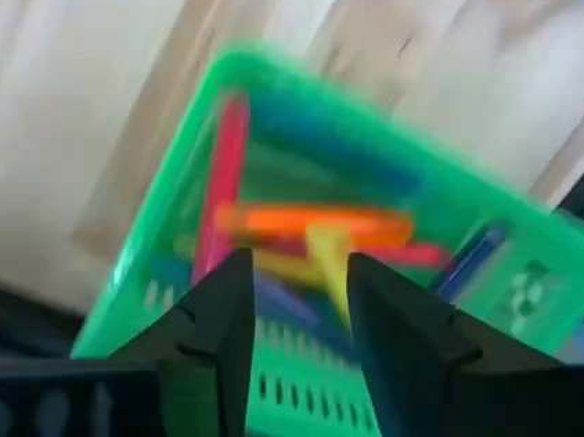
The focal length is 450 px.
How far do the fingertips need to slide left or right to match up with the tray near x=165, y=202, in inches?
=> 1.4 to the left
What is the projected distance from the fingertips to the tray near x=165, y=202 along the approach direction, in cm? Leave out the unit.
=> 1.1
